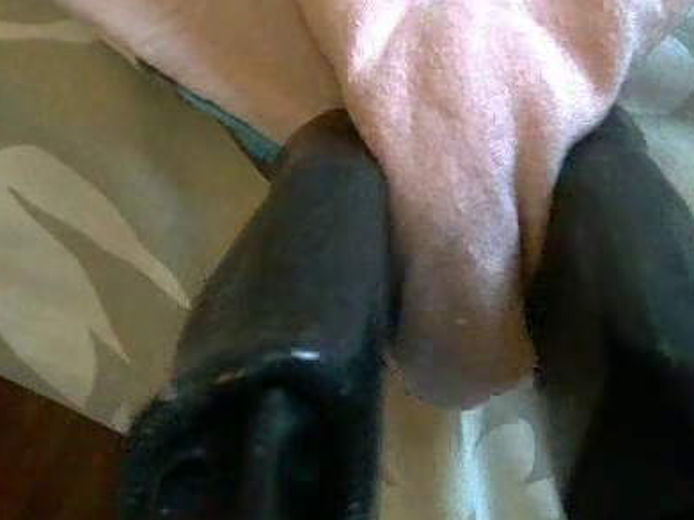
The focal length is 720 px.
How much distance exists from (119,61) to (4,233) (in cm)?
4.8

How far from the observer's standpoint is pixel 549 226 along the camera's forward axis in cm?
7.1

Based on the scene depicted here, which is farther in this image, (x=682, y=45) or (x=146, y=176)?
(x=146, y=176)

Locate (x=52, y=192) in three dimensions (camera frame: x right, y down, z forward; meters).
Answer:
(-0.048, -0.011, 0.123)

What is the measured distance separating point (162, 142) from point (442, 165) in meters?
0.052

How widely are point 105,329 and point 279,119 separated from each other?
6.1 cm

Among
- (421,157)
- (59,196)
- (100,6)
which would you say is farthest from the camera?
(59,196)

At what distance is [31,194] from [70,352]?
0.119 feet

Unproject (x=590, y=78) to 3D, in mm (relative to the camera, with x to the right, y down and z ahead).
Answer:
(26, -20, 74)

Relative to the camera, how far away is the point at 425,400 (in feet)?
0.319

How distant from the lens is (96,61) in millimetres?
104

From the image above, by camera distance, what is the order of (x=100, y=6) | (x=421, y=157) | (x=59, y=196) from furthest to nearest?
(x=59, y=196), (x=100, y=6), (x=421, y=157)

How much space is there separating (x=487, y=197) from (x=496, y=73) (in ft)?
0.042

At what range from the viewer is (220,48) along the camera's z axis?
0.331ft

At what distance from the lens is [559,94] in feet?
0.231

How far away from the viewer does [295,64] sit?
9.4cm

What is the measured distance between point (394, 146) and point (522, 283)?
20mm

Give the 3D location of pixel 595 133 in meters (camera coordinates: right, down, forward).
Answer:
(0.027, -0.014, 0.076)

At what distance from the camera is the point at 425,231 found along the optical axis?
0.070 m

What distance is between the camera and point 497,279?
7.2 centimetres

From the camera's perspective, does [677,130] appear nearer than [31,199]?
Yes

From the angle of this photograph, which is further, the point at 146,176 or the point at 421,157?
the point at 146,176

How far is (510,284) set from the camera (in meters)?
0.073
